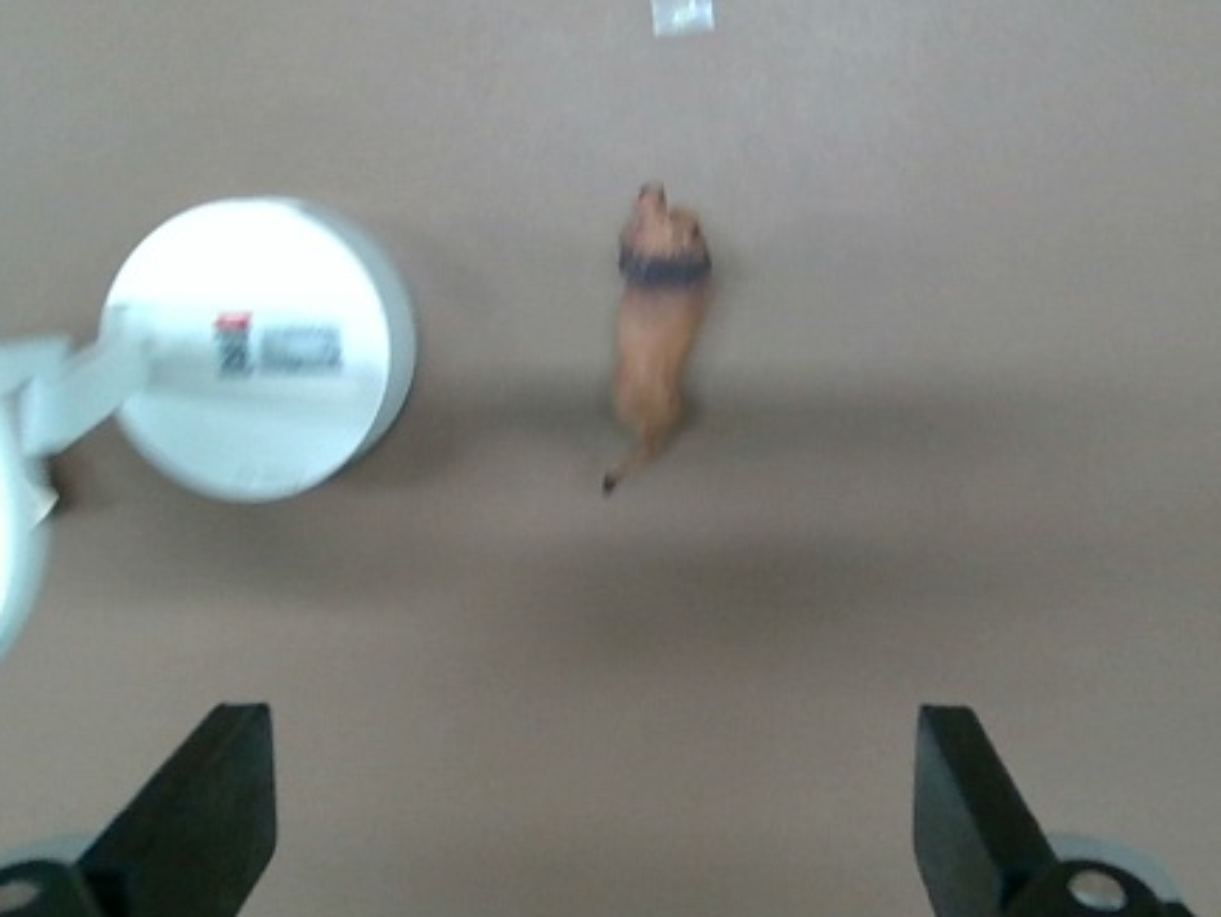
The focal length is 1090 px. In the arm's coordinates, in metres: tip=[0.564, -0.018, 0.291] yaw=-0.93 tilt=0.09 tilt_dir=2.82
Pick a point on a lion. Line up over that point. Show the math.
Lion: pixel (659, 338)
Going straight down, the gripper lands at: (696, 370)
Error right in the image ≈ -0.011 m
Error up in the image ≈ 0.021 m
Image right, in the arm's axes = (cos(yaw), sin(yaw)) = (cos(-0.93), sin(-0.93)) = (0.598, -0.802)
Image up, in the arm's axes = (-sin(yaw), cos(yaw)) = (0.802, 0.598)
Move = error right * image right + error up * image up = -0.011 * (0.598, -0.802) + 0.021 * (0.802, 0.598) = (0.010, 0.021) m
Goal = tip + move = (0.564, -0.018) + (0.010, 0.021) = (0.574, 0.003) m
Length of the move = sqrt(0.010^2 + 0.021^2) = 0.023 m
Already lined up (within 0.02 m)? 0.023 >= 0.02, so no
